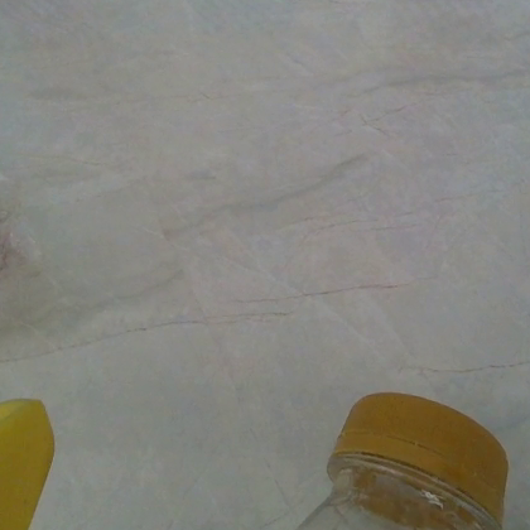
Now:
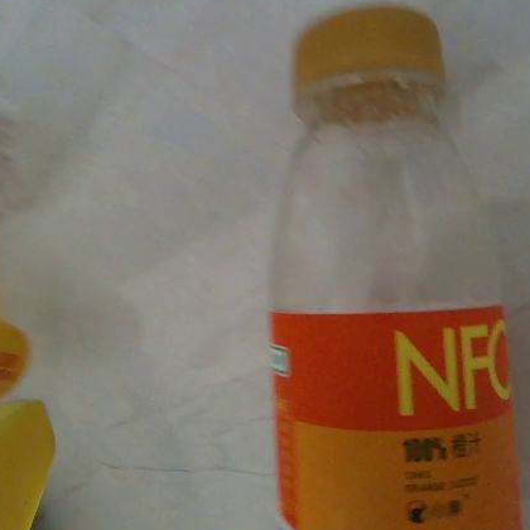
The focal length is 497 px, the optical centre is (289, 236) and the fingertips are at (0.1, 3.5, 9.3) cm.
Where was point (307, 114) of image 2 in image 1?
[337, 475]
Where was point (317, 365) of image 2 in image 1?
out of view
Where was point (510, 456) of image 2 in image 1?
out of view
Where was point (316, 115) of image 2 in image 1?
[346, 485]
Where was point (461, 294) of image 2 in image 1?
out of view
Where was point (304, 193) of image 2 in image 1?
out of view
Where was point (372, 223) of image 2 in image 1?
out of view
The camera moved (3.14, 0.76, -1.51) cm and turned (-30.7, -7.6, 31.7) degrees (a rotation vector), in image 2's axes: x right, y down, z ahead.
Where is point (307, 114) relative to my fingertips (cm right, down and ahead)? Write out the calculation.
Same point in image 1: (337, 475)
Lens distortion: small
Corrected for the turn = (337, 475) rotated by (30.7, 7.6, -31.7) degrees = (439, 133)
Shift in x = 439 − 307 = 132 px
Pixels from centre = 439 − 289 = 150 px
Depth = (focal length × move right − pixels from centre × move ahead) ÷ shift = (497 × 3.14 − 150 × (-1.51)) ÷ 132 = (1560.58 − (-226.5)) ÷ 132 = 1787.08 ÷ 132 = 13.5 cm
Right of the camera = (x − centre x) × depth ÷ focal length = (307 − 289) × 13.5 ÷ 497 = 0.5 cm
Down from the camera = (y − centre y) × depth ÷ focal length = (114 − 236) × 13.5 ÷ 497 = -3.3 cm
From the fingertips = (right, down, depth) − fingertips = (0.5, -3.3, 13.5) − (0.1, 3.5, 9.3) = (0.4, -6.8, 4.2) cm
Is that point where the fingertips would close? no
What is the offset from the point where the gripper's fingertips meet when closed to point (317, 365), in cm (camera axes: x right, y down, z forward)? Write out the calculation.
Same point in image 1: out of view, so can't triangulate
Depth by eye ≈ 10.4 cm
Right of the camera = (x − centre x) × depth ÷ focal length = (317 − 289) × 10.4 ÷ 497 = 0.6 cm
Down from the camera = (y − centre y) × depth ÷ focal length = (365 − 236) × 10.4 ÷ 497 = 2.7 cm
From the fingertips = (right, down, depth) − fingertips = (0.6, 2.7, 10.4) − (0.1, 3.5, 9.3) = (0.5, -0.8, 1.1) cm
Is that point where the fingertips would close? maybe
